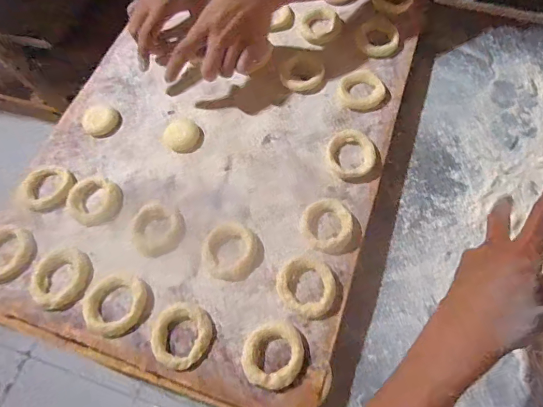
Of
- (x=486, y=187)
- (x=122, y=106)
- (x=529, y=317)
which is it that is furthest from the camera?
(x=122, y=106)

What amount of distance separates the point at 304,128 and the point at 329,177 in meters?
0.075

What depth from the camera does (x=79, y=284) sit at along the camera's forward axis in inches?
17.74

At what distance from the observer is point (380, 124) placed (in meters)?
0.464

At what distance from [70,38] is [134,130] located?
4.320 ft

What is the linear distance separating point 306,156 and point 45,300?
31.8cm

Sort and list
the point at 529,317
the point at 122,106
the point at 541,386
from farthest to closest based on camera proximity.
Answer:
the point at 122,106
the point at 541,386
the point at 529,317

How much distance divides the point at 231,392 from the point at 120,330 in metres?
0.128

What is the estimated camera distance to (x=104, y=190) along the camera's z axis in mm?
485

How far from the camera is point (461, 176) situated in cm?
46.1

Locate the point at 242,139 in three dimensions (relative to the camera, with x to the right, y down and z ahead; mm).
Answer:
(-35, -84, 487)

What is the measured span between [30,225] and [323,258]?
33.9 cm

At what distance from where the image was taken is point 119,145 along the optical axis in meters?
0.511

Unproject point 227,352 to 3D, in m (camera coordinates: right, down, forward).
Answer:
(-0.041, 0.146, 0.409)

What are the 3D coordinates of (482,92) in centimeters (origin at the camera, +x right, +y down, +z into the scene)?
(30.0, -15.8, 49.8)

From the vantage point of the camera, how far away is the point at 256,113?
496 mm

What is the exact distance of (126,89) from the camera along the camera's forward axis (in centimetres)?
53.9

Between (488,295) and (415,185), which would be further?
(415,185)

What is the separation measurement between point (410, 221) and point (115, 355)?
35.0 cm

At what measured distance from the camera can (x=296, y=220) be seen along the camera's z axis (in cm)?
43.9

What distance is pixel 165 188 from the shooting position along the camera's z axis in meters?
0.479

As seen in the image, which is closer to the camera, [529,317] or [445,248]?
[529,317]

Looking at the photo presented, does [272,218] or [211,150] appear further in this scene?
[211,150]
